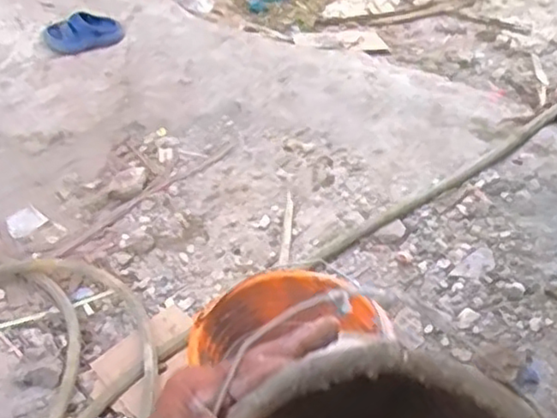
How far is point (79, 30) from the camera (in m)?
1.59
